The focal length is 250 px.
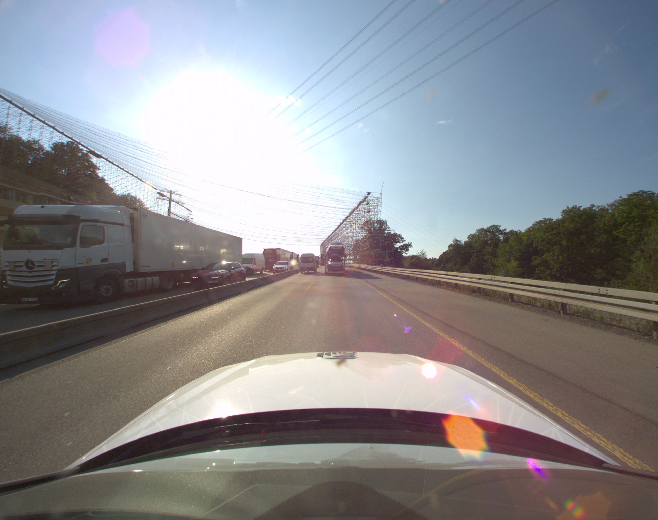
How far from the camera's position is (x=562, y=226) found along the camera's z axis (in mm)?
52983

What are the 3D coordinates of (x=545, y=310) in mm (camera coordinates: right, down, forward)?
(6125, 1487, 7103)

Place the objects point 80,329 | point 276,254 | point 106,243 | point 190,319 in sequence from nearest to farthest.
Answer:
point 80,329
point 190,319
point 106,243
point 276,254

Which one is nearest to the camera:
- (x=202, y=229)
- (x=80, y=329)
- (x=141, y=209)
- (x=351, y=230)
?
(x=80, y=329)

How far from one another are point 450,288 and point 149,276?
15062mm

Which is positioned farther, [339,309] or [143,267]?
[143,267]

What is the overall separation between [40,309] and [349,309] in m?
10.5

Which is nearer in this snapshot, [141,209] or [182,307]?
[182,307]

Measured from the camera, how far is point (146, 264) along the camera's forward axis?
37.8 feet

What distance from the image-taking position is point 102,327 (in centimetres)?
525

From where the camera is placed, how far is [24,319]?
23.3 ft

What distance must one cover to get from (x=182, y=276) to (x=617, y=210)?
70.5 metres

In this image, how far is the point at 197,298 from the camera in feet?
28.9

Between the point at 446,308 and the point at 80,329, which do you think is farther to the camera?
the point at 446,308

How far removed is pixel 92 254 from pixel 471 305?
532 inches

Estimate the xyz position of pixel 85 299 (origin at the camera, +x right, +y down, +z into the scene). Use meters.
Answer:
(-8.79, 1.42, 8.71)

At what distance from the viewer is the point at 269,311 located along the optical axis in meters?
7.60

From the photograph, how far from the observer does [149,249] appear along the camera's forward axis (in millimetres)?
11725

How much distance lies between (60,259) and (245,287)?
23.2ft

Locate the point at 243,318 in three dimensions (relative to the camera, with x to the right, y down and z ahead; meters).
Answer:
(-2.42, 1.60, 6.61)

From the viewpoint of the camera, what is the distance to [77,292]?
842cm

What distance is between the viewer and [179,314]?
287 inches

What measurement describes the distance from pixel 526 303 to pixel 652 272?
42404 millimetres
